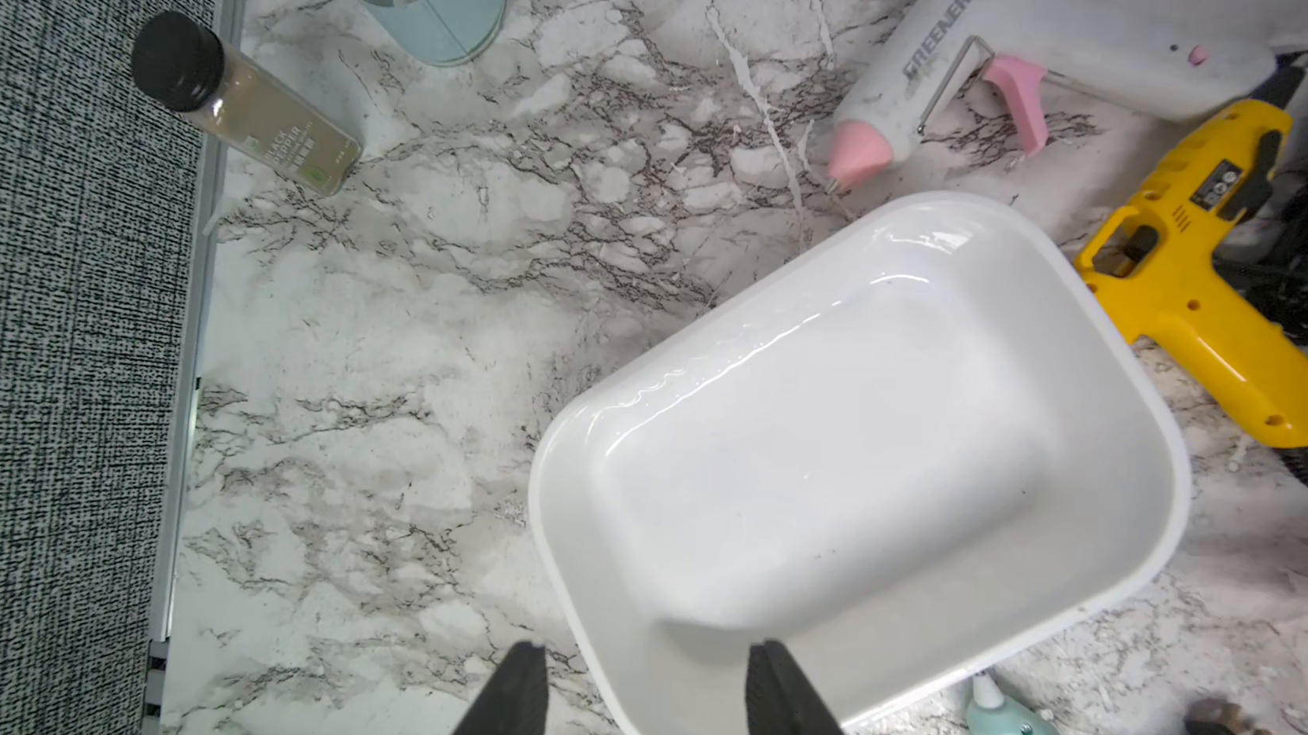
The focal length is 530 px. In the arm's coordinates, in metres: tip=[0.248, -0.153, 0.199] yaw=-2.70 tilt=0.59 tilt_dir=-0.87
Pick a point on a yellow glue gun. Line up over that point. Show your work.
Yellow glue gun: pixel (1157, 284)
Where the gripper would land: (698, 505)
Offset right in the image ~ 0.196 m
Offset up in the image ~ 0.093 m
Image right, in the arm's axes = (cos(yaw), sin(yaw)) = (cos(-2.70), sin(-2.70)) = (-0.904, -0.427)
Image up, in the arm's axes = (-sin(yaw), cos(yaw)) = (0.427, -0.904)
Move = offset right * image right + offset up * image up = 0.196 * (-0.904, -0.427) + 0.093 * (0.427, -0.904) = (-0.137, -0.168) m
Target = tip + move = (0.248, -0.153) + (-0.137, -0.168) = (0.111, -0.321) m
Length of the move = sqrt((-0.137)**2 + (-0.168)**2) = 0.217 m
Lined up before the move (within 0.02 m)? 0.217 >= 0.02, so no
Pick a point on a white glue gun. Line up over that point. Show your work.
White glue gun: pixel (994, 12)
Where the gripper would land: (698, 505)
Offset right in the image ~ 0.144 m
Offset up in the image ~ 0.220 m
Image right, in the arm's axes = (cos(yaw), sin(yaw)) = (cos(-2.70), sin(-2.70)) = (-0.904, -0.427)
Image up, in the arm's axes = (-sin(yaw), cos(yaw)) = (0.427, -0.904)
Move = offset right * image right + offset up * image up = 0.144 * (-0.904, -0.427) + 0.220 * (0.427, -0.904) = (-0.036, -0.260) m
Target = tip + move = (0.248, -0.153) + (-0.036, -0.260) = (0.212, -0.413) m
Length of the move = sqrt((-0.036)**2 + (-0.260)**2) = 0.262 m
Lined up before the move (within 0.02 m)? 0.262 >= 0.02, so no
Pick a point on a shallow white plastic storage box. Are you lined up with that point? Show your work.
Shallow white plastic storage box: pixel (884, 471)
Where the gripper would land: (698, 505)
Offset right in the image ~ 0.091 m
Offset up in the image ~ 0.018 m
Image right, in the arm's axes = (cos(yaw), sin(yaw)) = (cos(-2.70), sin(-2.70)) = (-0.904, -0.427)
Image up, in the arm's axes = (-sin(yaw), cos(yaw)) = (0.427, -0.904)
Move = offset right * image right + offset up * image up = 0.091 * (-0.904, -0.427) + 0.018 * (0.427, -0.904) = (-0.075, -0.055) m
Target = tip + move = (0.248, -0.153) + (-0.075, -0.055) = (0.173, -0.208) m
Length of the move = sqrt((-0.075)**2 + (-0.055)**2) = 0.093 m
Lined up (within 0.02 m)? 0.093 >= 0.02, so no
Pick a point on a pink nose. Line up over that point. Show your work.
Pink nose: pixel (864, 153)
Where the gripper would land: (698, 505)
Offset right in the image ~ 0.082 m
Offset up in the image ~ 0.158 m
Image right, in the arm's axes = (cos(yaw), sin(yaw)) = (cos(-2.70), sin(-2.70)) = (-0.904, -0.427)
Image up, in the arm's axes = (-sin(yaw), cos(yaw)) = (0.427, -0.904)
Move = offset right * image right + offset up * image up = 0.082 * (-0.904, -0.427) + 0.158 * (0.427, -0.904) = (-0.007, -0.178) m
Target = tip + move = (0.248, -0.153) + (-0.007, -0.178) = (0.241, -0.331) m
Length of the move = sqrt((-0.007)**2 + (-0.178)**2) = 0.178 m
Lined up before the move (within 0.02 m)? 0.178 >= 0.02, so no
